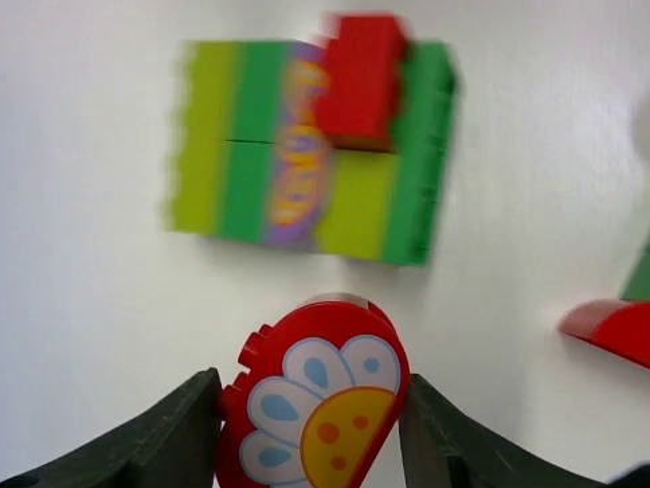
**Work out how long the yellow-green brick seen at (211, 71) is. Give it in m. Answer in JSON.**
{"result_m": 0.061}

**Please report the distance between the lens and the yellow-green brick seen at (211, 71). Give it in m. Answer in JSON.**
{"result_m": 0.171}

